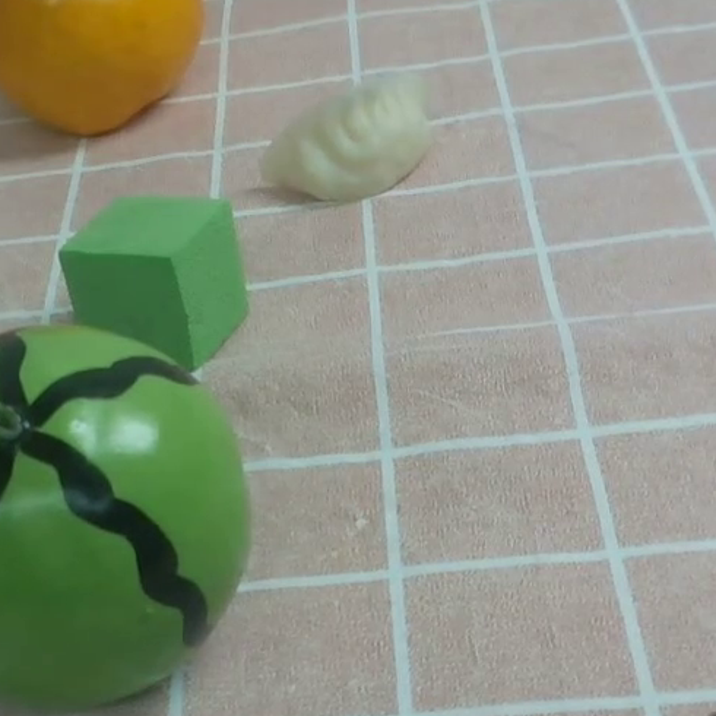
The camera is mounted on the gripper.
Input: From this photo, how wide is the dumpling near x=347, y=149 (millimeters)?
Output: Approximately 32 mm.
Input: What depth would a depth sensor at the camera report for the dumpling near x=347, y=149 (millimeters)?
Output: Roughly 402 mm from the viewpoint.
Input: What is the real-world size of the dumpling near x=347, y=149 at its longest (millimeters)?
Output: Estimated 52 mm.
Input: Now find how far the dumpling near x=347, y=149 is from the toy watermelon near x=54, y=490. Give it in millimeters.
Output: Roughly 208 mm in a straight line.
Input: Find the distance between the green cube near x=152, y=259 and the camera. Give it in millimeters.
Output: The green cube near x=152, y=259 sits about 335 mm away.
